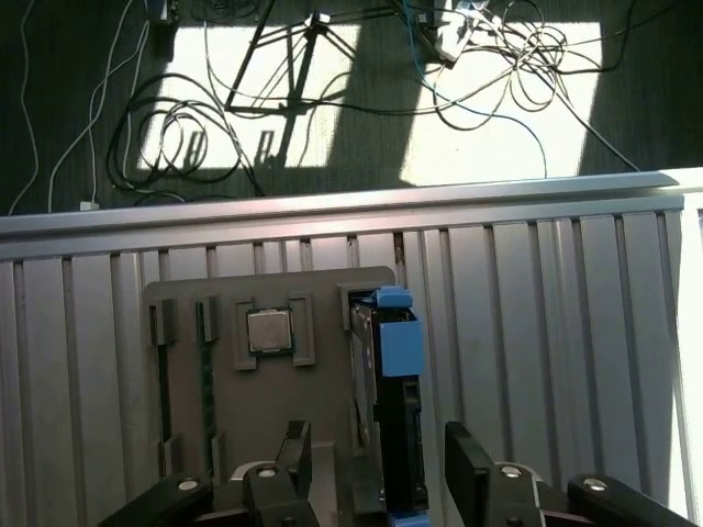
Question: Find the distance between the grey holder near [265, 396] and the camera. Report lengths in inches.
Answer: about 14.0 inches

Question: What's the camera depth reading for the disk near [394, 351]? Report lengths in inches.
Answer: about 8.3 inches

Question: What's the depth of the spot at [475, 382] in this frame? Report lengths in inches.
Answer: about 14.7 inches

Question: Depth estimate for the spot at [332, 358], please. Report lengths in inches.
Answer: about 14.1 inches

Question: What's the 3D distance the disk near [394, 351] to the spot at [673, 322]? Report lengths in inches.
Answer: about 12.6 inches

Question: Camera-to-spot at [673, 322] range? Report lengths in inches.
Answer: about 15.2 inches

Question: In three-dimensional space, how far apart are the grey holder near [265, 396] and the spot at [332, 358]? Report lengths in inches.
Answer: about 2.5 inches

Question: Tell me how far into the scene the spot at [40, 205] sits, measured from the camera. Report lengths in inches.
Answer: about 47.1 inches

